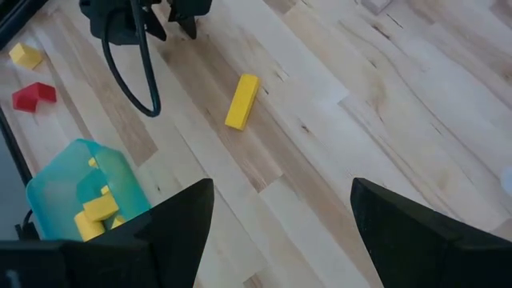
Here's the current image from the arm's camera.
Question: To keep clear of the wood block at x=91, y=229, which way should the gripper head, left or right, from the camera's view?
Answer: right

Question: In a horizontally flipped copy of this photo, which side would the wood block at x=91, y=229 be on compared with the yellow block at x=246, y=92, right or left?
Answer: right

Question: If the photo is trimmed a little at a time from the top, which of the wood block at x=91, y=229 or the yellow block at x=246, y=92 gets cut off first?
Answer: the yellow block

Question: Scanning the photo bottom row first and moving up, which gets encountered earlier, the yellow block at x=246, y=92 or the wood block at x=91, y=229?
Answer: the wood block

